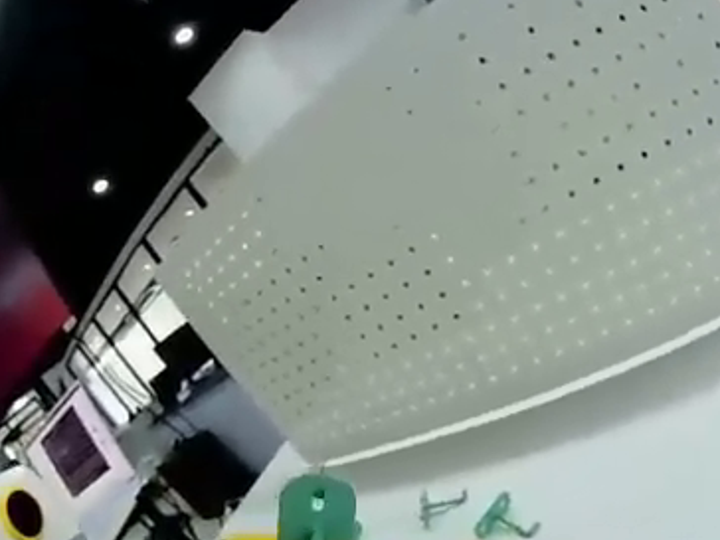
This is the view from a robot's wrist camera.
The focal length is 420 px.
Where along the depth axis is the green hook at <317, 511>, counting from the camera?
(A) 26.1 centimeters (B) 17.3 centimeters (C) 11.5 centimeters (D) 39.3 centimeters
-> (C) 11.5 centimeters
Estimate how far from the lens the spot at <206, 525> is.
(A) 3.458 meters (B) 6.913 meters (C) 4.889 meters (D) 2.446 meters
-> (D) 2.446 meters
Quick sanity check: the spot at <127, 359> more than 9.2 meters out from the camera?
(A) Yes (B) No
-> (B) No
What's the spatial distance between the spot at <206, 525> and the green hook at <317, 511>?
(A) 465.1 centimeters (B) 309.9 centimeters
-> (B) 309.9 centimeters
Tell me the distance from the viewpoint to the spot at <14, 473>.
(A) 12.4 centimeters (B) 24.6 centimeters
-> (A) 12.4 centimeters
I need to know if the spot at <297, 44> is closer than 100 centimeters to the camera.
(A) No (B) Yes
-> (A) No
